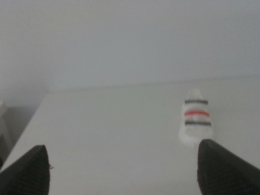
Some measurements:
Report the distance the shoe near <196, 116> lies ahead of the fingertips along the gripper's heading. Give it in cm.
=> 26.5
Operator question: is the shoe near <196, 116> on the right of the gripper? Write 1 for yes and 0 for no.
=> 1
